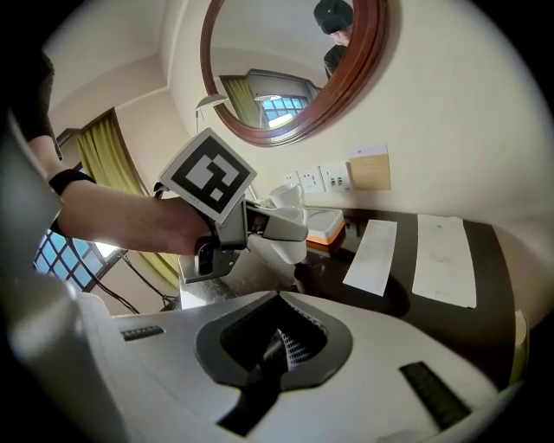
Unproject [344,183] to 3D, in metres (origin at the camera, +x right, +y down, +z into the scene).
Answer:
(0.192, -0.121, 0.356)

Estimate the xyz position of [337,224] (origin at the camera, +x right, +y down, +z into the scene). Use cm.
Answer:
(13.6, 0.1, 29.8)

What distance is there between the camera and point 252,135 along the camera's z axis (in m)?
0.461

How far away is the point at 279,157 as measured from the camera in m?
0.476

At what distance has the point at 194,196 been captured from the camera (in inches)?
3.58

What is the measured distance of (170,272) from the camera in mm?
1074

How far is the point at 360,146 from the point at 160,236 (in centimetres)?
41.4

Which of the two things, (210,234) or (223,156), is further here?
(210,234)

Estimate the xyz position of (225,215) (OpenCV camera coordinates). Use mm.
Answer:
(-48, -8, 108)

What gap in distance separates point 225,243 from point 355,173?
365mm

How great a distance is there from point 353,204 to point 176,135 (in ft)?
5.112

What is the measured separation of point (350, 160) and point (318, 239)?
0.231 meters

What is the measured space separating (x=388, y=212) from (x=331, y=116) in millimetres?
286

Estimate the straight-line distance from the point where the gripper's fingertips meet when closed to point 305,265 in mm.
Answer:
187

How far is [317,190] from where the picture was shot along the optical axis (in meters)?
0.444

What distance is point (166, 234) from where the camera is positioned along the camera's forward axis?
0.104 m

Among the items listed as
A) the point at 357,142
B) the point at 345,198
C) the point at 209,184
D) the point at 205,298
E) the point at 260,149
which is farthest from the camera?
the point at 260,149

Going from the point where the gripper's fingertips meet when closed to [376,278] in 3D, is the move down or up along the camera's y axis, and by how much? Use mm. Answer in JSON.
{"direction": "down", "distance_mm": 40}

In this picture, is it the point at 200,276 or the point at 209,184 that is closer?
the point at 209,184

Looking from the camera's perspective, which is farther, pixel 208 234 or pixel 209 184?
pixel 208 234

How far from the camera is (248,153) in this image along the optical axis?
0.596 metres

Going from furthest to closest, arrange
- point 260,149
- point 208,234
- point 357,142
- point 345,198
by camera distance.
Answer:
point 260,149, point 345,198, point 357,142, point 208,234

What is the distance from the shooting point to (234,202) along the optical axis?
0.111 m

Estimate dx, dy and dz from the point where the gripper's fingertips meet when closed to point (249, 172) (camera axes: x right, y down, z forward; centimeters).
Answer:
(-2.2, -10.2, 0.9)

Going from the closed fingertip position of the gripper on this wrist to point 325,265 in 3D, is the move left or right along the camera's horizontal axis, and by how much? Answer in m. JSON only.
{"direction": "right", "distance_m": 0.100}

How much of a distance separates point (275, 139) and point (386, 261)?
1.535 feet

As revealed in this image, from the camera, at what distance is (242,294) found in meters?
0.273
